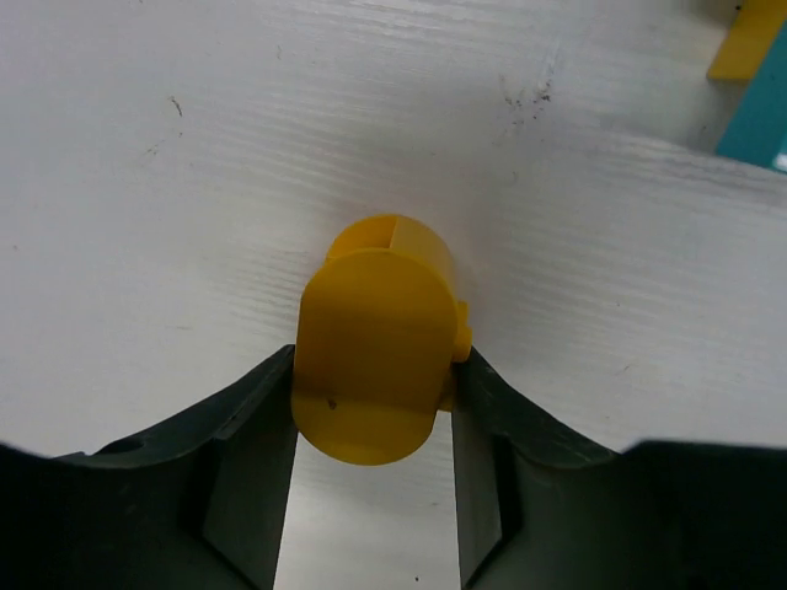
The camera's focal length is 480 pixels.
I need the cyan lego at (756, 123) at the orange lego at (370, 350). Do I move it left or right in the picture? left
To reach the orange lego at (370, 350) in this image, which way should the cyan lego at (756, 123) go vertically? down
